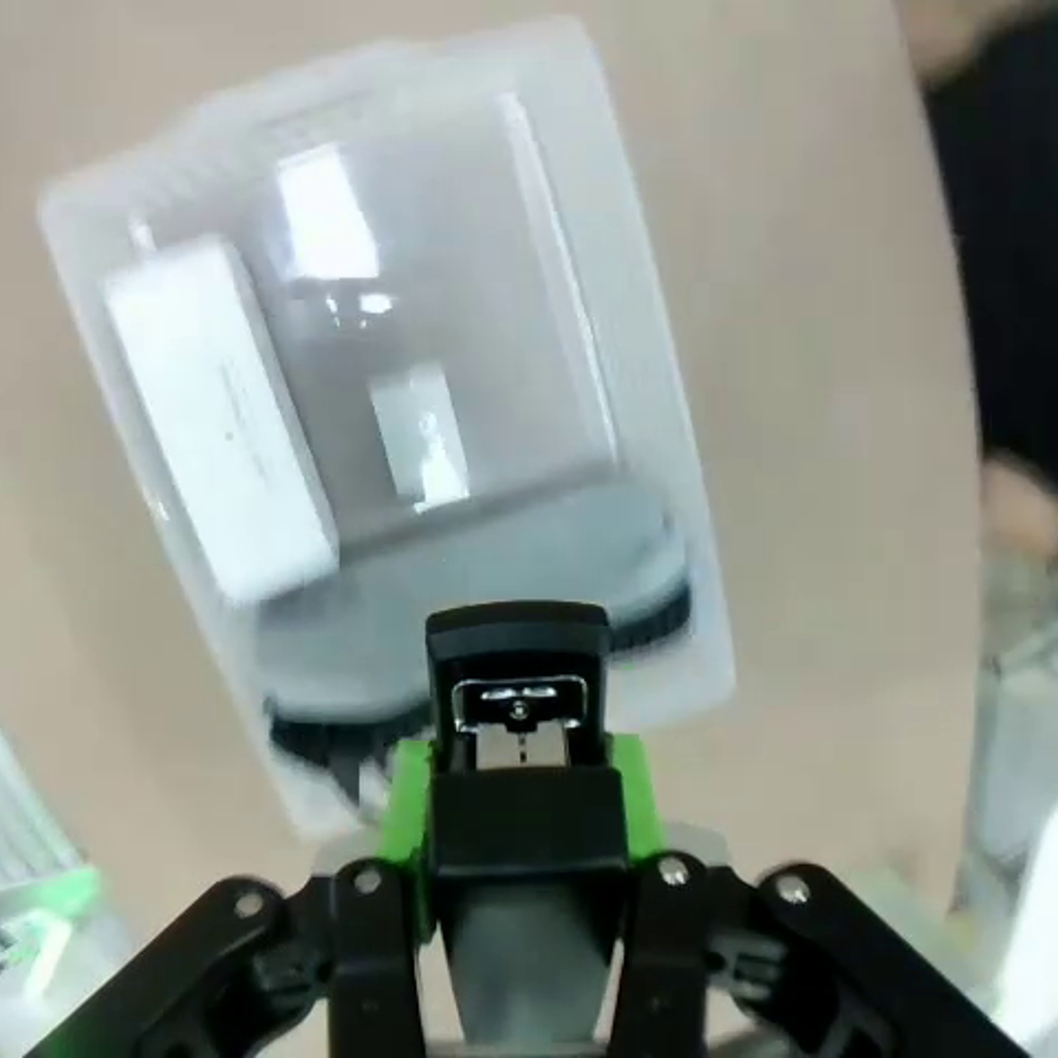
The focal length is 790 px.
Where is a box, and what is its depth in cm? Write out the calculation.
Pixel: (219, 406)
Endpoints: (158, 446), (286, 398)
Span in the image = sqrt((286 - 158)^2 + (446 - 398)^2) = 137 px
True span: about 5.2 cm
Distance from the camera = focal length * true span / span in the image = 790 * 5.2 / 137 = 30.0 cm
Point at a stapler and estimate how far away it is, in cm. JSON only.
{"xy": [519, 664], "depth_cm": 14.0}
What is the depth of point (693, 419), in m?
0.387
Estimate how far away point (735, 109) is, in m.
0.337
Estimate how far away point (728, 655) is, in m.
0.435
